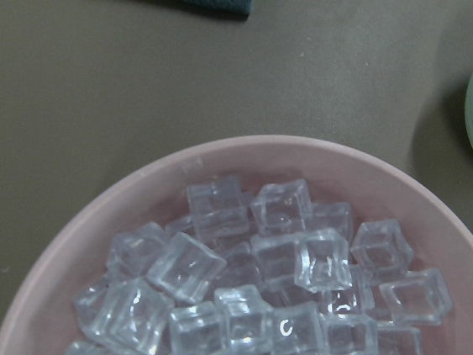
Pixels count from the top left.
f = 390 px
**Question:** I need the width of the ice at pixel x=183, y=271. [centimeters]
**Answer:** approx. 2.4cm

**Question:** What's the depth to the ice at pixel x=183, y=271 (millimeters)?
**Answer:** approx. 167mm

